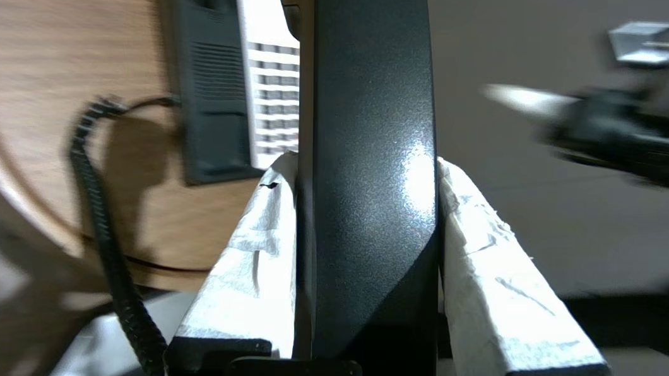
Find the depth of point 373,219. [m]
~0.095 metres
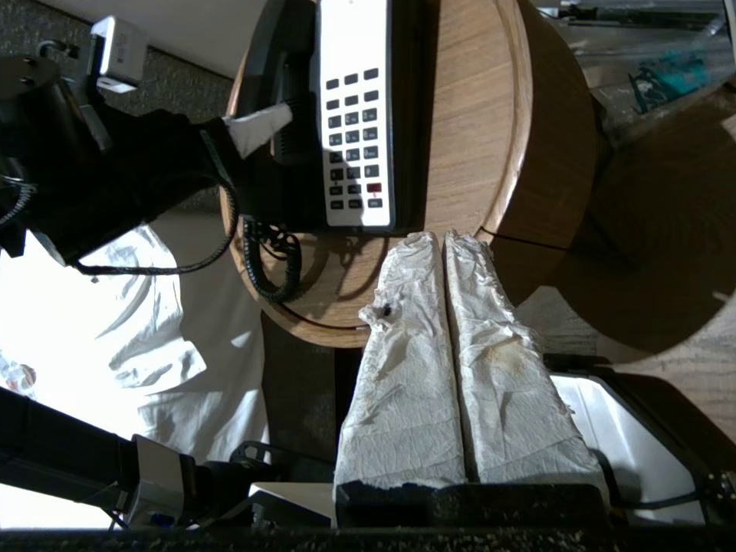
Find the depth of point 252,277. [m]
~0.566 metres
